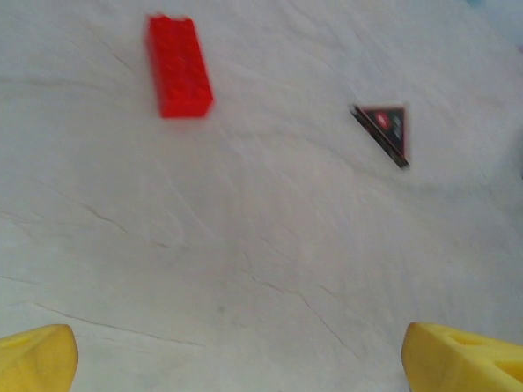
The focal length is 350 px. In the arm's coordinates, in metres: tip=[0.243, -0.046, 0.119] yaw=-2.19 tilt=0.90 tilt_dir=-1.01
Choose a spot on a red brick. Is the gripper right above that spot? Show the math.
Red brick: pixel (180, 67)
Going straight down, the gripper lands at: (153, 342)
Offset right in the picture ≈ -0.001 m
Offset up in the picture ≈ 0.160 m
Picture right, in the arm's axes = (cos(yaw), sin(yaw)) = (cos(-2.19), sin(-2.19)) = (-0.580, -0.814)
Picture up, in the arm's axes = (-sin(yaw), cos(yaw)) = (0.814, -0.580)
Move = offset right * picture right + offset up * picture up = -0.001 * (-0.580, -0.814) + 0.160 * (0.814, -0.580) = (0.131, -0.092) m
Goal = tip + move = (0.243, -0.046) + (0.131, -0.092) = (0.374, -0.138) m
Distance to move = sqrt(0.131^2 + (-0.092)^2) = 0.160 m
Lined up (within 0.02 m)? 0.160 >= 0.02, so no
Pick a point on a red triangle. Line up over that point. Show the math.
Red triangle: pixel (383, 130)
Going straight down, the gripper lands at: (153, 342)
Offset right in the picture ≈ 0.179 m
Offset up in the picture ≈ 0.167 m
Picture right, in the arm's axes = (cos(yaw), sin(yaw)) = (cos(-2.19), sin(-2.19)) = (-0.580, -0.814)
Picture up, in the arm's axes = (-sin(yaw), cos(yaw)) = (0.814, -0.580)
Move = offset right * picture right + offset up * picture up = 0.179 * (-0.580, -0.814) + 0.167 * (0.814, -0.580) = (0.032, -0.243) m
Goal = tip + move = (0.243, -0.046) + (0.032, -0.243) = (0.275, -0.289) m
Distance to move = sqrt(0.032^2 + (-0.243)^2) = 0.245 m
Lined up before the move (within 0.02 m)? 0.245 >= 0.02, so no
